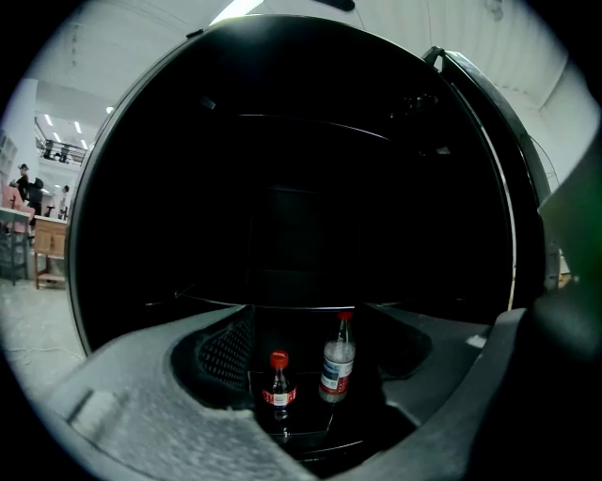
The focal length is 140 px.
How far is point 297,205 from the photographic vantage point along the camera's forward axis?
40.4 centimetres

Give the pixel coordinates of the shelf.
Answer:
(283, 307)

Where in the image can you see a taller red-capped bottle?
[338,360]

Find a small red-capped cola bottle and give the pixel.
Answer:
(279, 384)
